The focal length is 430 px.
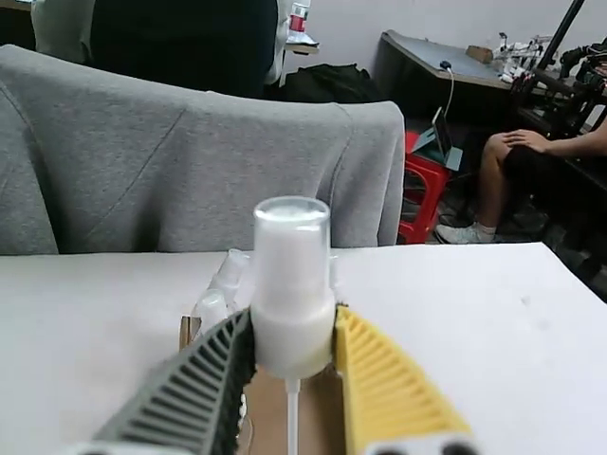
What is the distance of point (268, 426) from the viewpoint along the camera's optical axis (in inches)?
14.72

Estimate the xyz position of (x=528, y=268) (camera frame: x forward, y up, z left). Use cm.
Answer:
(65.4, -6.0, -34.1)

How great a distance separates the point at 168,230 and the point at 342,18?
188.3 centimetres

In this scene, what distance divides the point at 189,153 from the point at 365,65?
1.98m

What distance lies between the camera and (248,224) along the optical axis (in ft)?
1.67

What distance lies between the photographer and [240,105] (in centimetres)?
42.8

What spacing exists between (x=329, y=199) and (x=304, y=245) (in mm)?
435

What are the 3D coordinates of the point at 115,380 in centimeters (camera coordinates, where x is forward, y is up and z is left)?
(38.2, -13.5, 16.8)

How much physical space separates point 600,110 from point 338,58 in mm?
1167

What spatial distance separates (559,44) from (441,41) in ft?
1.96

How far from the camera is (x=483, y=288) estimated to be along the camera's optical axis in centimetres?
59.0

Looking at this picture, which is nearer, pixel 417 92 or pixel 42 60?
pixel 42 60

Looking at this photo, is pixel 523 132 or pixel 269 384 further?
pixel 523 132

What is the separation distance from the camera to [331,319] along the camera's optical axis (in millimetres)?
116

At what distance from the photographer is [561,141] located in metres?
1.59

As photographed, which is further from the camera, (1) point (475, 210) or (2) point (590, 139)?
(1) point (475, 210)

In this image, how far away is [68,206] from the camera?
0.46 meters

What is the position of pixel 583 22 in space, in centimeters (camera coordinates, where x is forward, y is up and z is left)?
(206.0, 100.1, -135.1)

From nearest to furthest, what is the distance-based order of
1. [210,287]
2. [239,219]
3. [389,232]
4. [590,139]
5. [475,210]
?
[210,287]
[239,219]
[389,232]
[590,139]
[475,210]

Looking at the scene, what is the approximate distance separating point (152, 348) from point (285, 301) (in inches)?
13.76

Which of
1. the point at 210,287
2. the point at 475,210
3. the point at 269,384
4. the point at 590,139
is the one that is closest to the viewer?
the point at 210,287

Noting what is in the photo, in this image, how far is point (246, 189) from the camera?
0.48 metres

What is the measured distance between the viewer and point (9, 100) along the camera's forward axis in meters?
0.39
